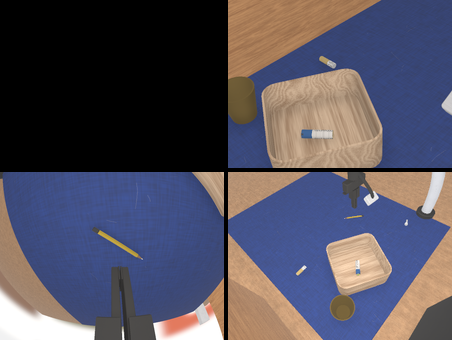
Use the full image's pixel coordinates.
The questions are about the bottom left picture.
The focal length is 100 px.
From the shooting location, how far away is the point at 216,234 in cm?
13.5

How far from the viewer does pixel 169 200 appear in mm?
117

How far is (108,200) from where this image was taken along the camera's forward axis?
0.126 metres

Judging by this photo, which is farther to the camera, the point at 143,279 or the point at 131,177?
the point at 143,279

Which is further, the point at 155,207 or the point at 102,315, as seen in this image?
the point at 102,315

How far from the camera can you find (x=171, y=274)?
0.210m

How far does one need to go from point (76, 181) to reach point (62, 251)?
0.133 meters

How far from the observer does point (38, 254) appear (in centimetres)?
18.6

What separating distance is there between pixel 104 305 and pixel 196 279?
321mm

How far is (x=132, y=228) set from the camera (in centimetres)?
15.1

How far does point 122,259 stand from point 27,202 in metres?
0.223

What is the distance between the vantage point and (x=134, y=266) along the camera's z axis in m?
0.196

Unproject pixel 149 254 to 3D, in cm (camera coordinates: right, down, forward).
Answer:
(7.2, -0.3, 17.7)

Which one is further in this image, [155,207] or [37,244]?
[37,244]

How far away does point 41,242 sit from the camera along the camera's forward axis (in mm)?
167

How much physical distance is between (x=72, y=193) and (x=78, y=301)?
0.311 m

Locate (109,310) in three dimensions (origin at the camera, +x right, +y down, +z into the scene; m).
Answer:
(-0.009, 0.207, 0.328)
